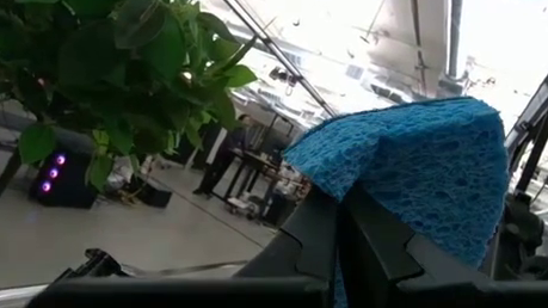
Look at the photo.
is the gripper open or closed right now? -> it's closed on the sponge.
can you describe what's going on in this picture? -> a dark gripper is holding a blue sponge up close to the camera, with green leaves at the upper left. behind it is a tilted view of a big indoor space with a pale floor, a bright ceiling and a person in dark clothes near a table. there's also a dark object with a row of glowing purple lights on the left.
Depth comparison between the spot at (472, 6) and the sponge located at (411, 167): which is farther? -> The spot at (472, 6) lies farther out.
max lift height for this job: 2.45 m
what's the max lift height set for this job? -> 2.45 m
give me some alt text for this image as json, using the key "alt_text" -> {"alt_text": "a gripper holding a blue sponge in a large indoor space, with green leaves on the left and a person in the background"}
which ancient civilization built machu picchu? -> the inca
